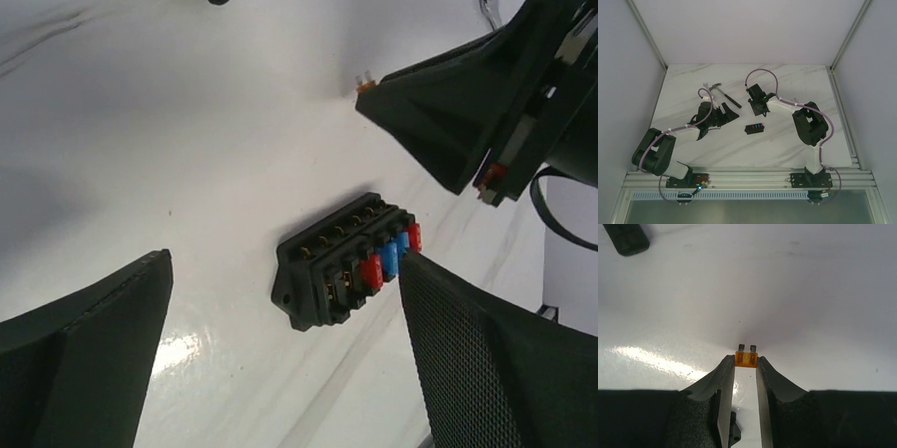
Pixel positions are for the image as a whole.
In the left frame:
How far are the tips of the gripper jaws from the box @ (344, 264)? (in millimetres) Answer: About 98 mm from the box @ (344, 264).
